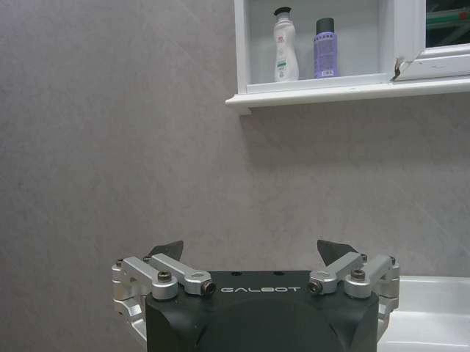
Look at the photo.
the purple bottle near (324,49) maximum length (mm): 116
range the white pump bottle near (285,44) to the purple bottle near (324,49) (mm): 75
the purple bottle near (324,49) width estimate (mm): 43
